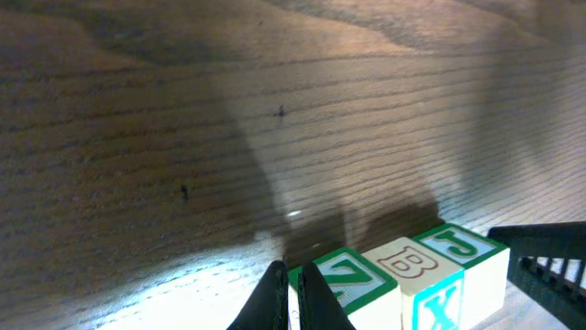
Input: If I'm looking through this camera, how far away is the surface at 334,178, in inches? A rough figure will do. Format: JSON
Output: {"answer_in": 5}
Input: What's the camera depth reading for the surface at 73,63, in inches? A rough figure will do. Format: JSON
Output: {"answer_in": 3}
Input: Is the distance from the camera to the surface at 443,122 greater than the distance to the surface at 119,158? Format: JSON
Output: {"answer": true}
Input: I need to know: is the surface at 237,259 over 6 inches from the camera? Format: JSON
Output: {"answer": false}
